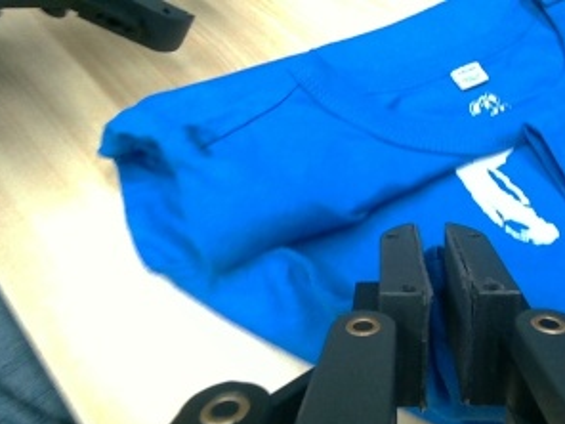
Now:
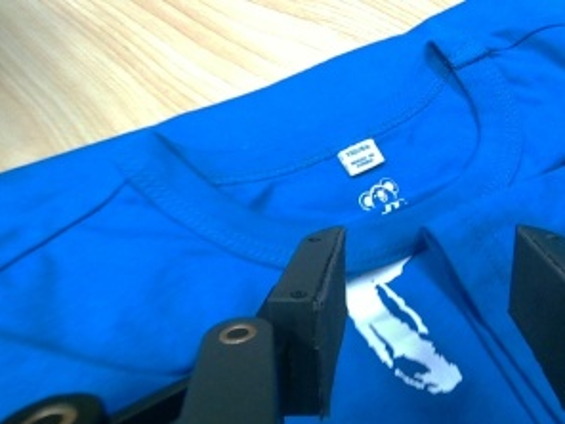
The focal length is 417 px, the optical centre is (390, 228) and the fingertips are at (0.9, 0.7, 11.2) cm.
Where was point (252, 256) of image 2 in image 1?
[394, 141]
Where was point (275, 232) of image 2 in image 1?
[410, 125]
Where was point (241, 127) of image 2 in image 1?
[375, 54]
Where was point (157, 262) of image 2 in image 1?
[326, 141]
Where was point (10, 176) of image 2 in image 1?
[215, 82]
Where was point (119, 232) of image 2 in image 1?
[296, 120]
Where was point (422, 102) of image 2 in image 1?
[518, 34]
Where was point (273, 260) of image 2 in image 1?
[410, 144]
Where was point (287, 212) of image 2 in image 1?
[416, 114]
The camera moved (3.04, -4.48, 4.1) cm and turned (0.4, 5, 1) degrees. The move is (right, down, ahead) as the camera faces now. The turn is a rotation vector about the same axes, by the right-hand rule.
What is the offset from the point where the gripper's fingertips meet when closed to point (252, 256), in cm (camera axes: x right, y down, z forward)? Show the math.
In image 1: (394, 141)
Lens distortion: small
Corrected for the turn = (394, 141) rotated by (-0.4, -5, -1) degrees = (356, 144)
Shift in y = 144 - 256 = -112 px
Pixels from centre = 144 - 228 = -84 px
Depth = (focal length × move down - pixels from centre × move ahead) / shift = (417 × (-4.48) - (-84) × 4.1) / (-112) = (-1868.16 - (-344.4)) / (-112) = -1523.76 / (-112) = 13.6 cm
Right of the camera = (x - centre x) × depth / focal length = (252 - 390) × 13.6 / 417 = -4.5 cm
Down from the camera = (y - centre y) × depth / focal length = (256 - 228) × 13.6 / 417 = 0.9 cm
From the fingertips = (right, down, depth) - fingertips = (-4.5, 0.9, 13.6) - (0.9, 0.7, 11.2) = (-5.4, 0.2, 2.4) cm
Would the fingertips close on that exact spot? no
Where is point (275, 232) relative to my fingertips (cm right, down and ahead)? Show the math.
In image 1: (410, 125)
Lens distortion: small
Corrected for the turn = (410, 125) rotated by (-0.4, -5, -1) degrees = (372, 128)
Shift in y = 128 - 232 = -104 px
Pixels from centre = 128 - 228 = -100 px
Depth = (focal length × move down - pixels from centre × move ahead) / shift = (417 × (-4.48) - (-100) × 4.1) / (-104) = (-1868.16 - (-410)) / (-104) = -1458.16 / (-104) = 14.0 cm
Right of the camera = (x - centre x) × depth / focal length = (275 - 390) × 14.0 / 417 = -3.9 cm
Down from the camera = (y - centre y) × depth / focal length = (232 - 228) × 14.0 / 417 = 0.1 cm
From the fingertips = (right, down, depth) - fingertips = (-3.9, 0.1, 14.0) - (0.9, 0.7, 11.2) = (-4.8, -0.6, 2.8) cm
Would the fingertips close on that exact spot? no
